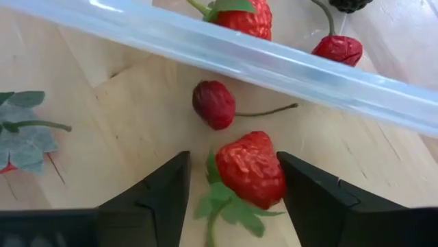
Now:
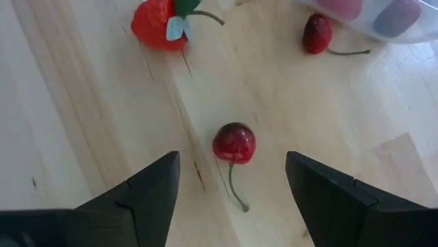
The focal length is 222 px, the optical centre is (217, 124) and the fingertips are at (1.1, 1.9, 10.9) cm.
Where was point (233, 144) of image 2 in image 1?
out of view
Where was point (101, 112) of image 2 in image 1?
out of view
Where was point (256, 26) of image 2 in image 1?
[142, 100]
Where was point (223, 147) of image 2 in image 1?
out of view
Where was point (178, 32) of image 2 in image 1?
[3, 161]
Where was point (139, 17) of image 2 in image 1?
out of view
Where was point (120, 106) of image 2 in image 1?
out of view
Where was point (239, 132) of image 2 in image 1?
out of view
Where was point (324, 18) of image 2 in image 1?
[216, 86]
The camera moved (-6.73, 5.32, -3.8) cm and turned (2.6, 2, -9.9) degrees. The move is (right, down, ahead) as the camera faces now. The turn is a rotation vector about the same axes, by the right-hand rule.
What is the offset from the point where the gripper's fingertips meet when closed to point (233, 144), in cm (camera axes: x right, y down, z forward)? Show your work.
In image 1: out of view, so can't triangulate
Estimated depth ≈ 12.4 cm
Right of the camera = (x − centre x) × depth / focal length = (233 − 217) × 12.4 / 222 = 0.9 cm
Down from the camera = (y − centre y) × depth / focal length = (144 − 124) × 12.4 / 222 = 1.1 cm
Offset = (right, down, depth) − fingertips = (0.9, 1.1, 12.4) − (1.1, 1.9, 10.9) = (-0.2, -0.8, 1.5) cm
Is that point where the fingertips would close? no
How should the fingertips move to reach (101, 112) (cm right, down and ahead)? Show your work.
In image 1: out of view, so can't triangulate
Estimated depth ≈ 13.9 cm
Right of the camera = (x − centre x) × depth / focal length = (101 − 217) × 13.9 / 222 = -7.3 cm
Down from the camera = (y − centre y) × depth / focal length = (112 − 124) × 13.9 / 222 = -0.8 cm
Offset = (right, down, depth) − fingertips = (-7.3, -0.8, 13.9) − (1.1, 1.9, 10.9) = (-8.4, -2.7, 3.0) cm
Is that point where the fingertips would close? no
